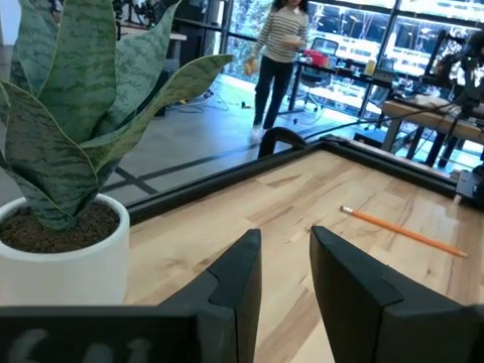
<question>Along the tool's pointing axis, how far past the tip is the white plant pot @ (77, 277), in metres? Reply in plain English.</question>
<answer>Looking down the gripper's axis, the fingertips are behind the white plant pot @ (77, 277) by 0.086 metres.</answer>
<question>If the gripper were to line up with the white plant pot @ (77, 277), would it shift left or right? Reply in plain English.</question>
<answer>To bring the tool in line with the white plant pot @ (77, 277), nudge it left.</answer>
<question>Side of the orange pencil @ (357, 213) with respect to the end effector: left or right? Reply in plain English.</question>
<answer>The orange pencil @ (357, 213) lies to the gripper's right.</answer>
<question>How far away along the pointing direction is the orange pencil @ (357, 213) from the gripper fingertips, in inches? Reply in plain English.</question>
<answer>Looking down the gripper's axis, the fingertips are behind the orange pencil @ (357, 213) by 14.6 inches.</answer>
